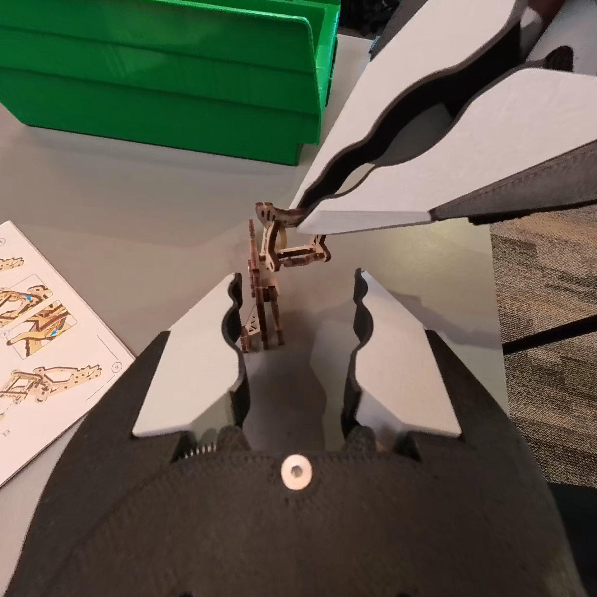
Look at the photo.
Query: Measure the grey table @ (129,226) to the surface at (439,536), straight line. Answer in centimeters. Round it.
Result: 24 centimeters.
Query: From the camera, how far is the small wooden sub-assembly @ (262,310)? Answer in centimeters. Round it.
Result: 13 centimeters.
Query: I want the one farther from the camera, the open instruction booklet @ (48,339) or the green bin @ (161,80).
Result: The green bin.
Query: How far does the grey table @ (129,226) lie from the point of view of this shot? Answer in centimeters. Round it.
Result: 20 centimeters.
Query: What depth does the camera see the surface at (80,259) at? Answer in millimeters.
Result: 184 millimeters.
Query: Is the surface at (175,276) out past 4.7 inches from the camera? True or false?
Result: True.
